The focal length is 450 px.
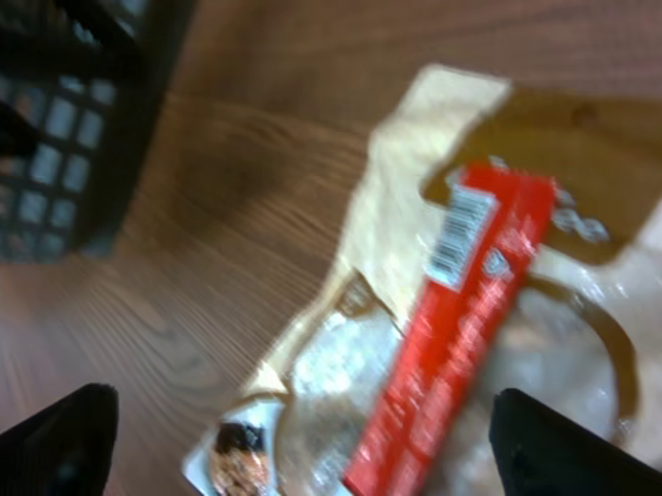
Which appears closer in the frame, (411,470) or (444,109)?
(411,470)

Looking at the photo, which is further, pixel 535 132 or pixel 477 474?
pixel 535 132

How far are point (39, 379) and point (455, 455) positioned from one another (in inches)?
18.09

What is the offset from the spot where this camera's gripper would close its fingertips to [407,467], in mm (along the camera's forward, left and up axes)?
(51, -30, -37)

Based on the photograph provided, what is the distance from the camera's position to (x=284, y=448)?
0.620ft

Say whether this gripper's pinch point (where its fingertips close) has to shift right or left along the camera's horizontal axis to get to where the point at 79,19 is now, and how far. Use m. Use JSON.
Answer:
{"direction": "left", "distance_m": 0.091}

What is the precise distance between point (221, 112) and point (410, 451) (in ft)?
0.866

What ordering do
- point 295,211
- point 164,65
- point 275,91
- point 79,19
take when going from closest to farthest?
1. point 79,19
2. point 295,211
3. point 275,91
4. point 164,65

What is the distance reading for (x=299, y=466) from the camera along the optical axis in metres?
0.180

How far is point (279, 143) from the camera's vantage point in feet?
0.898

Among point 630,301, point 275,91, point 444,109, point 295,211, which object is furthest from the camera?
point 275,91

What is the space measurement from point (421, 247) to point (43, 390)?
0.440 m

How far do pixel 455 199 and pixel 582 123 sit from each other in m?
0.053

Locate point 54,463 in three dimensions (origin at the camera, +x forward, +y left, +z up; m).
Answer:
(0.071, 0.046, -0.036)

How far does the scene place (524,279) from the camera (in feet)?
0.458

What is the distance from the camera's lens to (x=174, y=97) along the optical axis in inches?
14.65

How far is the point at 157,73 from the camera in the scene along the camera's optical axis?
0.372 meters

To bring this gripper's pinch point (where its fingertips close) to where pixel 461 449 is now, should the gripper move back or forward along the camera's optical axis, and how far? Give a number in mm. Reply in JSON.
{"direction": "forward", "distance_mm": 49}

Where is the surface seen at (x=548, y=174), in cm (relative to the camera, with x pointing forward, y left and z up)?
(15.5, -7.3, 2.5)

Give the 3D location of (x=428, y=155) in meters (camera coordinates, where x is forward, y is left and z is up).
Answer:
(0.183, -0.039, 0.038)

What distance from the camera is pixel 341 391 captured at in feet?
0.623

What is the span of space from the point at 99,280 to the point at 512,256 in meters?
0.370

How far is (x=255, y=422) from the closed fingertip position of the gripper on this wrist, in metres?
0.122

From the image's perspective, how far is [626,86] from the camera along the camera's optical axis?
0.162 metres

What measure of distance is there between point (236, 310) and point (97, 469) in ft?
0.605

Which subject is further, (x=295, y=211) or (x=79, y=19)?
(x=295, y=211)

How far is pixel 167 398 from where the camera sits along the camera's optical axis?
0.296 m
